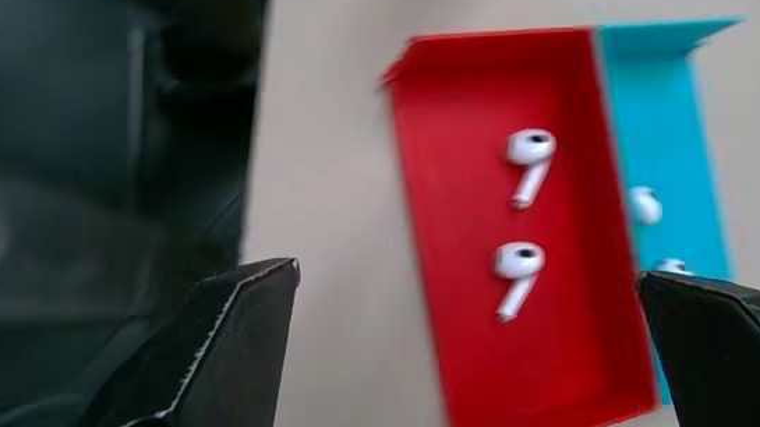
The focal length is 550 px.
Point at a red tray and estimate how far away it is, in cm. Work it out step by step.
Position in the image: (552, 374)
Opposite edges: (420, 256), (624, 219)
Span in the image = sqrt((624 - 420)^2 + (256 - 219)^2) = 207 px
True span ≈ 7.9 cm
Depth = focal length * true span / span in the image = 550 * 7.9 / 207 = 21.0 cm
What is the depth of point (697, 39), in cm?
24.3
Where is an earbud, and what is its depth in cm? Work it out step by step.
Position in the image: (518, 261)
Opposite edges: (519, 242), (519, 309)
Span in the image = 309 - 242 = 67 px
True span ≈ 2.6 cm
Depth = focal length * true span / span in the image = 550 * 2.6 / 67 = 21.3 cm
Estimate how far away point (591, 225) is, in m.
0.222
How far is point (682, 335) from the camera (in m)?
0.087
